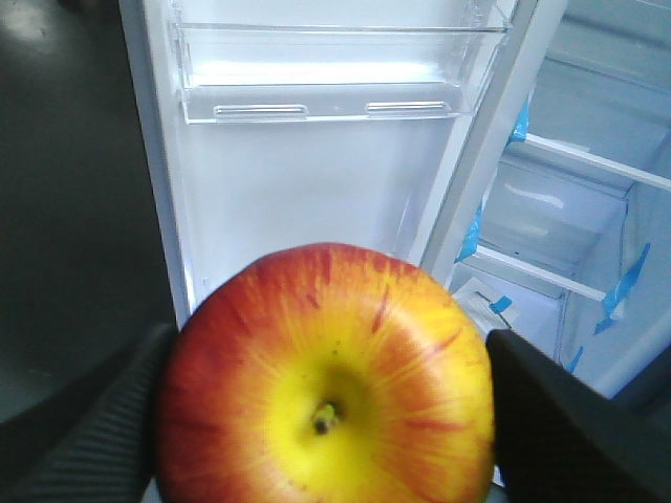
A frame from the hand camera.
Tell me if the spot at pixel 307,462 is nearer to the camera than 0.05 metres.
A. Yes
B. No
B
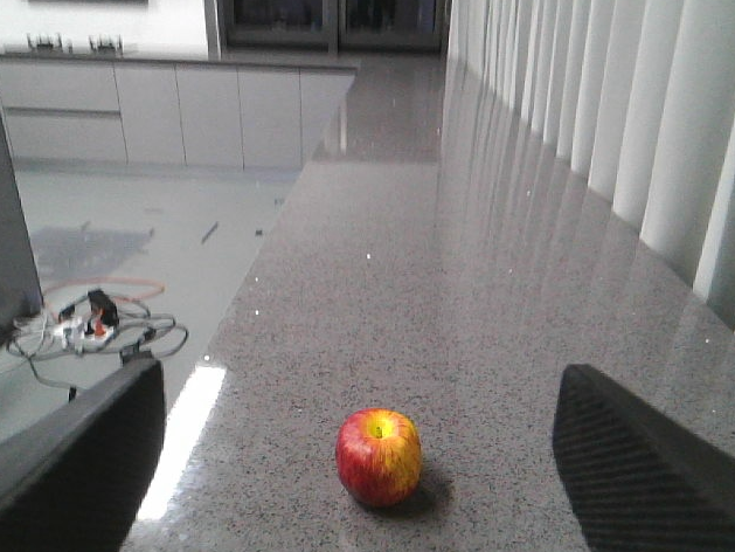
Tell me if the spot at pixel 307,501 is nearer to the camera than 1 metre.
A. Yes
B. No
A
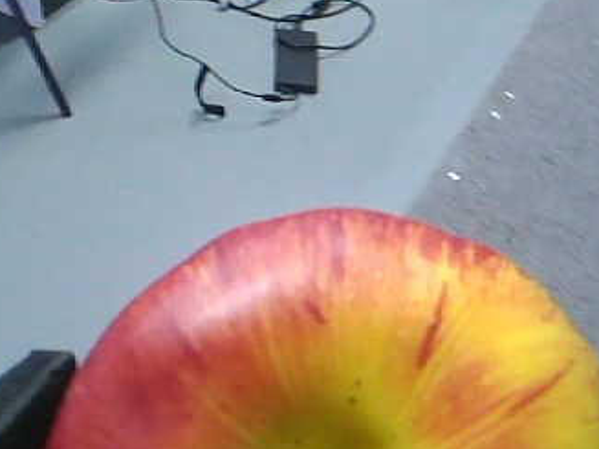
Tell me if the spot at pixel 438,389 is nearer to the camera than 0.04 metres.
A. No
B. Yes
A
